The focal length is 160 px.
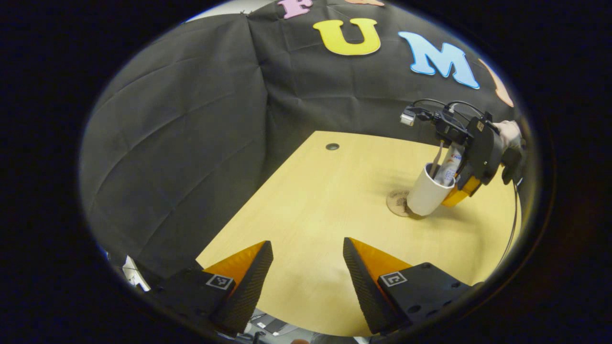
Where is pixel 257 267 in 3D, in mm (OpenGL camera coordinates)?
(-37, -82, -92)

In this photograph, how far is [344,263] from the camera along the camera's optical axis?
280 millimetres

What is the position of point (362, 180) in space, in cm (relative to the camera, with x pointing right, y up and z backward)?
(19.0, -2.5, -48.4)

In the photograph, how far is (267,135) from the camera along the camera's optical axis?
36.67 inches

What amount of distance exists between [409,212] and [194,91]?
0.967 m

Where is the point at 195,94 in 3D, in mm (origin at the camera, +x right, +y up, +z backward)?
(-497, 407, -450)

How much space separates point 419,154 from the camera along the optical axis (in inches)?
21.25

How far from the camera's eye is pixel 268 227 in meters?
0.393

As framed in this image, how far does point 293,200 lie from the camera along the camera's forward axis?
466 mm

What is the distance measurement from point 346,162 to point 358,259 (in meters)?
0.506

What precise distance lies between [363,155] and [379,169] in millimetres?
117

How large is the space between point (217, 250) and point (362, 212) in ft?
1.449

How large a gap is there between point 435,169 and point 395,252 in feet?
0.792

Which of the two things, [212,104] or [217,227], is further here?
[217,227]

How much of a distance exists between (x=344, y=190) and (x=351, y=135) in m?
0.425

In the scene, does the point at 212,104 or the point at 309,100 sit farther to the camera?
the point at 309,100

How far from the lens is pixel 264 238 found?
365 millimetres

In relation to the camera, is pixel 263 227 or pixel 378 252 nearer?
pixel 378 252

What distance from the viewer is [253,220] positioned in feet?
1.380

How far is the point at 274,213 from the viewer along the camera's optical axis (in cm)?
43.1

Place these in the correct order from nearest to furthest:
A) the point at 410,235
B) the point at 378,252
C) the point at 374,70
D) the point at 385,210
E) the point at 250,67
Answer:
the point at 378,252, the point at 410,235, the point at 385,210, the point at 374,70, the point at 250,67

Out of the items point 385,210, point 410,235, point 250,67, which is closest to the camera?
point 410,235

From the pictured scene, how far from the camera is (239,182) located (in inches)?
32.41
